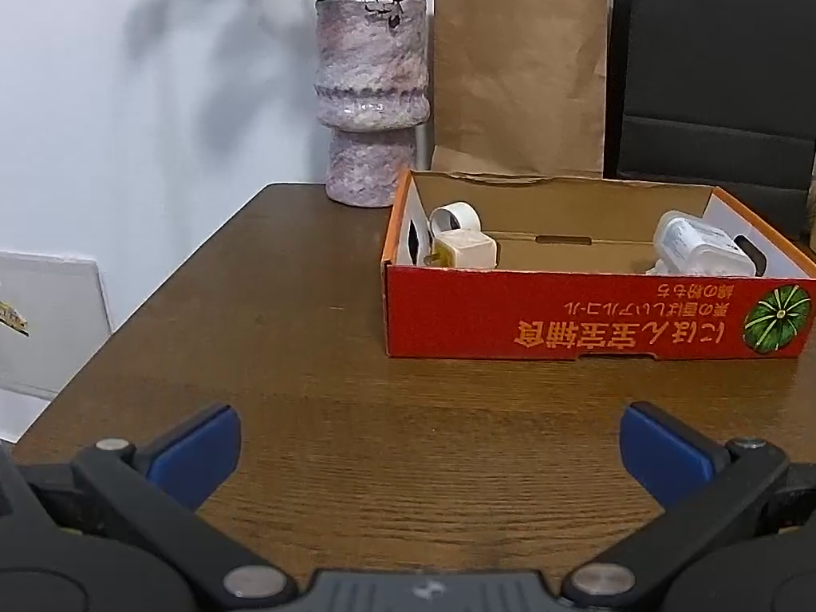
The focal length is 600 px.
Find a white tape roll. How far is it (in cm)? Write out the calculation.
Location: (459, 216)
Edge pixels: (429, 218), (478, 216)
Size in the image = √((478 - 429)² + (218 - 216)²) = 49 px
True size ≈ 4.8 cm
Distance from the camera = focal length × true size / size in the image = 600 × 4.8 / 49 = 58.8 cm
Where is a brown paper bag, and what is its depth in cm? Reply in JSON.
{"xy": [521, 54], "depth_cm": 65.2}
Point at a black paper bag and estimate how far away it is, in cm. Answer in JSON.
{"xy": [715, 43], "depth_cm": 57.7}
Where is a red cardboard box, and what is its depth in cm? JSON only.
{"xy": [569, 288], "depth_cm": 37.9}
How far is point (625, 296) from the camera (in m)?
0.381
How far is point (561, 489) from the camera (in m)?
0.295
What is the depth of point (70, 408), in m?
0.333
